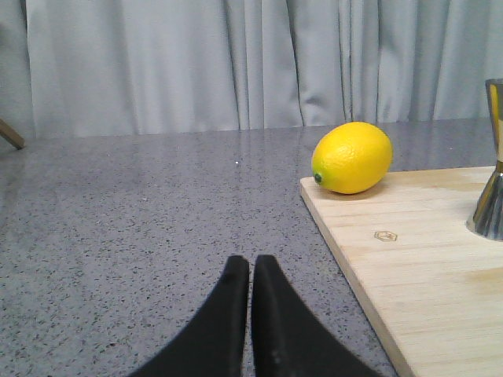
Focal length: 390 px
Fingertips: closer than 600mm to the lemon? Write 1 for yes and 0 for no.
1
